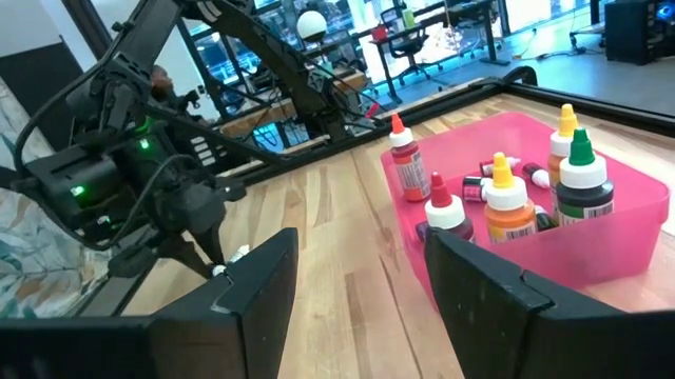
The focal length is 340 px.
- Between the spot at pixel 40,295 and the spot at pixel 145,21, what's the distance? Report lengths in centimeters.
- ~299.1 centimeters
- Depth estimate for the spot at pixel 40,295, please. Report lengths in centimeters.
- ~247.4 centimeters
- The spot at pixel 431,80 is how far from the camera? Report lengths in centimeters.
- ~373.5 centimeters
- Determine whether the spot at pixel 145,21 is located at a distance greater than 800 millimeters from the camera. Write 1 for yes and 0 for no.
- 0
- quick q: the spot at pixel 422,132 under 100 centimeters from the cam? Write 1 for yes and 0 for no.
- 1
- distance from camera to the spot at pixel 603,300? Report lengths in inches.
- ~9.8 inches
